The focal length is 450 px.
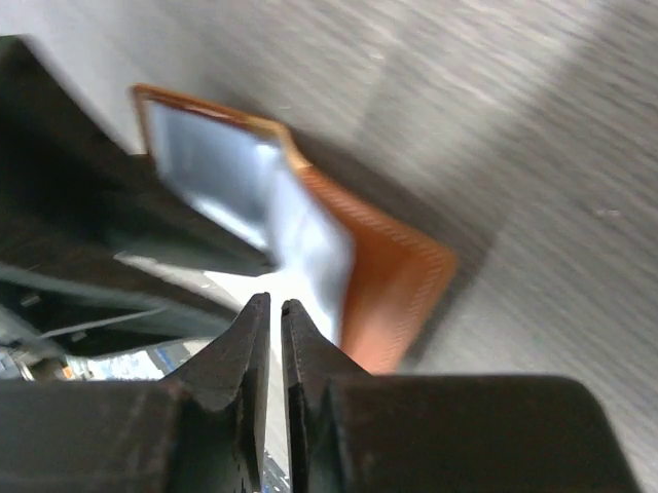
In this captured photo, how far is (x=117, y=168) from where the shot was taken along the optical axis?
0.153 metres

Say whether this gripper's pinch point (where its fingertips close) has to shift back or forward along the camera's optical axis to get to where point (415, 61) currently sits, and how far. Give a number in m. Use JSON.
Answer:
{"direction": "back", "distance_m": 0.024}

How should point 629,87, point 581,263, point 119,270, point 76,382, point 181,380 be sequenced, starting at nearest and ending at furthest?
point 76,382
point 181,380
point 629,87
point 581,263
point 119,270

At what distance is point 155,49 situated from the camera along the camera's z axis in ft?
0.674

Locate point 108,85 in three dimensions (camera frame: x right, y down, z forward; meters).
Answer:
(-0.133, -0.097, 0.256)

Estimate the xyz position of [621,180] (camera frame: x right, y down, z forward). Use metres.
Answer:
(0.065, -0.015, 0.105)

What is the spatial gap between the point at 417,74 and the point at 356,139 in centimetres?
3.1

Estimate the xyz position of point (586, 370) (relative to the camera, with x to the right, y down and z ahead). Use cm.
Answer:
(7.2, 3.5, 13.2)

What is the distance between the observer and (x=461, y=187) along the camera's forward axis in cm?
13.2

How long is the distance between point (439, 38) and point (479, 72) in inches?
0.54

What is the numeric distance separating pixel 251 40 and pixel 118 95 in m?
0.134

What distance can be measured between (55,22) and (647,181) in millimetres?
324

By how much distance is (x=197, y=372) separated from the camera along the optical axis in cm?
8.1

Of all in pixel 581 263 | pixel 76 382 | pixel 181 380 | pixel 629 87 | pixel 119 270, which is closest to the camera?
pixel 76 382

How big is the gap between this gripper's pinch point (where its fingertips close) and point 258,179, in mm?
51

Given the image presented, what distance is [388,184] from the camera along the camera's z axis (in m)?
0.149

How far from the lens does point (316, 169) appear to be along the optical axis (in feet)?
0.554

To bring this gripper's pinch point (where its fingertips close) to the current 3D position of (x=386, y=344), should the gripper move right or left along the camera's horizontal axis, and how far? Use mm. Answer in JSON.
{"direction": "right", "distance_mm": 37}

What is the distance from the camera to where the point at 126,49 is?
0.736ft

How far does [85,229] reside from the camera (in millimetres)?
173

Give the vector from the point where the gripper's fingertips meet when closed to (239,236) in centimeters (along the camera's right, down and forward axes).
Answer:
(-1.7, -2.4, 2.6)

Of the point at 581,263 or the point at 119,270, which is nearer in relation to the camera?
the point at 581,263

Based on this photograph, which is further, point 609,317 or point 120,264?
point 120,264

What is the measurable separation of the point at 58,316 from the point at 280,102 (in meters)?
0.115

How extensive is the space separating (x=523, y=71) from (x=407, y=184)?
0.153ft

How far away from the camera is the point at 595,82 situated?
3.95 inches

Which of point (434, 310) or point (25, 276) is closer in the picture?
point (25, 276)
